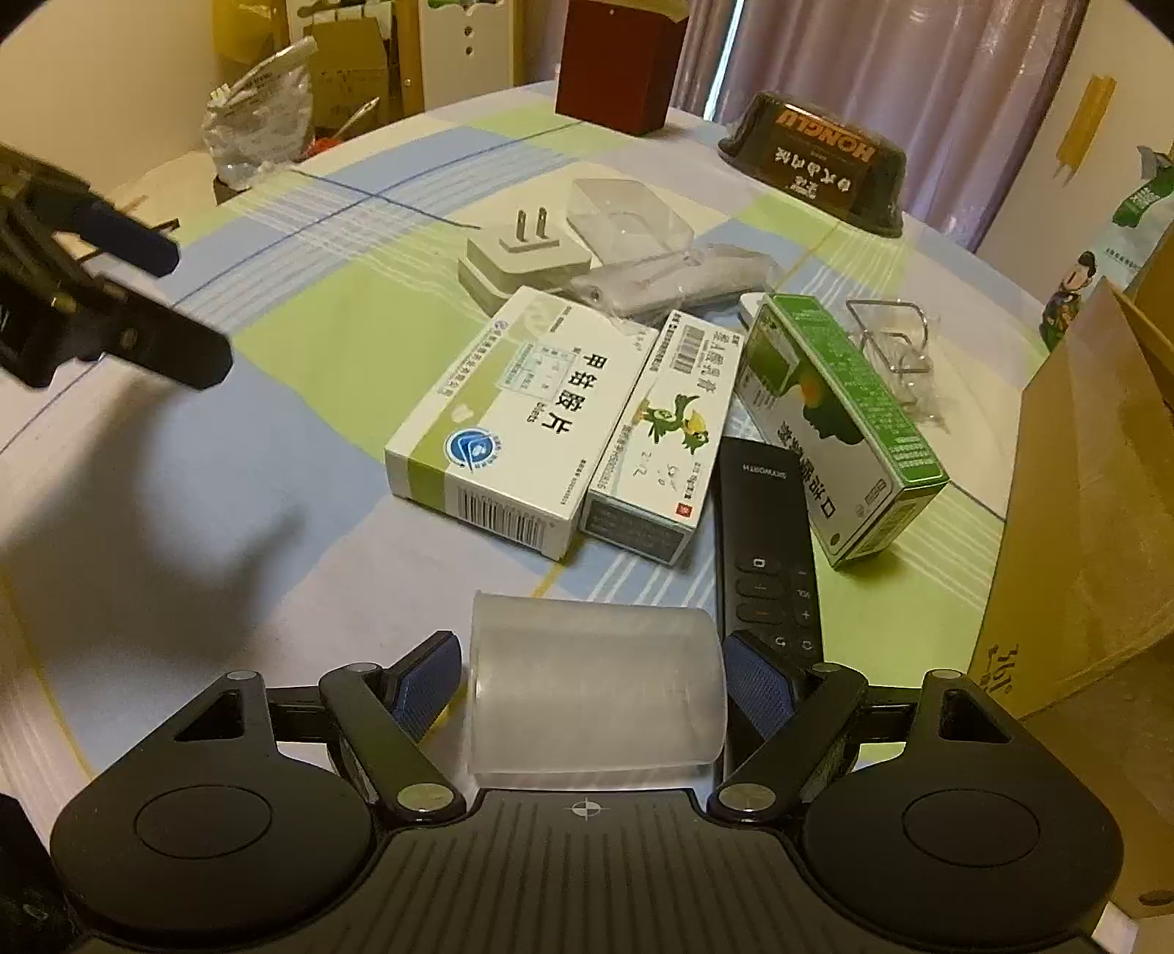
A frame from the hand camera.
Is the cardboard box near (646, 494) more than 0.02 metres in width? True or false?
True
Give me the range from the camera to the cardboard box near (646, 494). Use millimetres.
185
